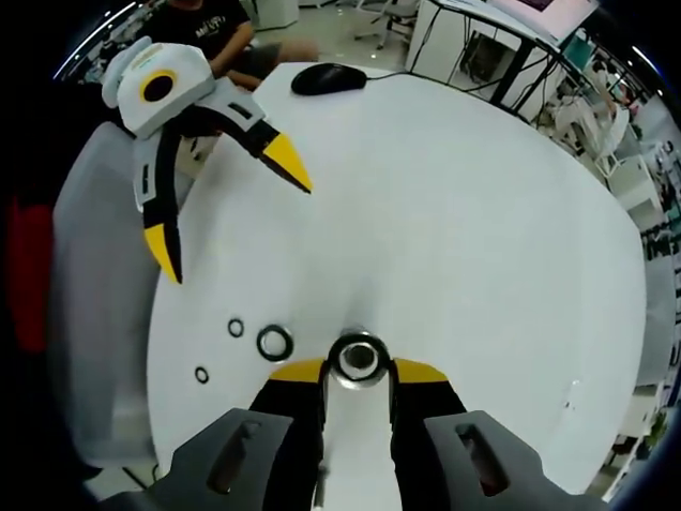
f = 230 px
**Question:** How far is pixel (159, 200) from where the picture was taken?
(a) 5.2 inches
(b) 3.4 inches
**Answer:** (a) 5.2 inches

**Question:** How far is pixel (187, 184) from where the picture was taken?
(a) 15.4 inches
(b) 9.3 inches
**Answer:** (b) 9.3 inches

**Question:** How far is pixel (499, 364) from where the picture was taken?
(a) 7.0 inches
(b) 13.5 inches
**Answer:** (a) 7.0 inches

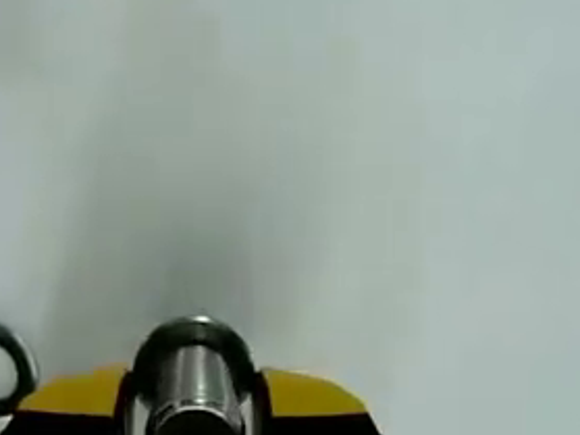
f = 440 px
**Question:** How far is pixel (163, 32) from where the picture was taken?
(a) 3.5 inches
(b) 5.7 inches
**Answer:** (b) 5.7 inches

**Question:** How far is pixel (443, 165) from where the picture was taken?
(a) 3.0 inches
(b) 6.4 inches
**Answer:** (b) 6.4 inches

**Question:** How far is pixel (50, 406) from where the picture was taken?
(a) 3.1 inches
(b) 5.8 inches
**Answer:** (a) 3.1 inches

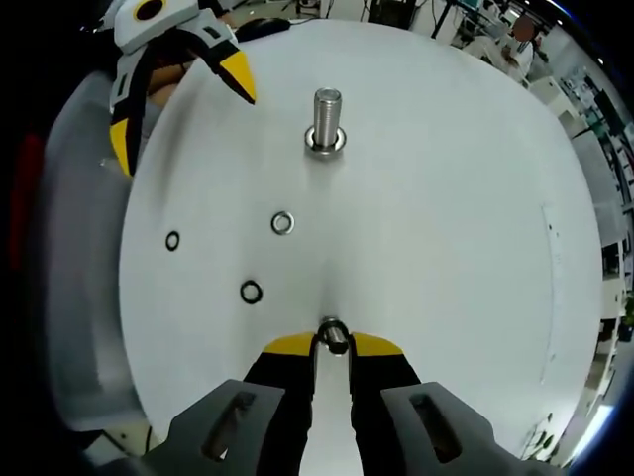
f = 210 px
**Question:** How far is pixel (251, 254) from where the picture was taken?
(a) 6.3 inches
(b) 13.8 inches
**Answer:** (a) 6.3 inches

**Question:** How far is pixel (429, 222) from where the picture was taken?
(a) 1.3 inches
(b) 2.2 inches
(c) 3.9 inches
(d) 6.8 inches
**Answer:** (d) 6.8 inches

**Question:** How far is pixel (204, 346) from where the picture was taken?
(a) 5.7 inches
(b) 26.4 inches
(c) 56.8 inches
(d) 12.3 inches
**Answer:** (a) 5.7 inches

